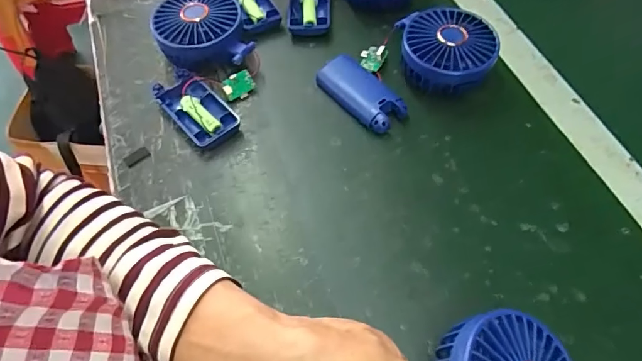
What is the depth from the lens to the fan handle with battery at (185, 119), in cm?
40.7
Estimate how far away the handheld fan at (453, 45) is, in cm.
42.2
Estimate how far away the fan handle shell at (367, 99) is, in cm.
41.8
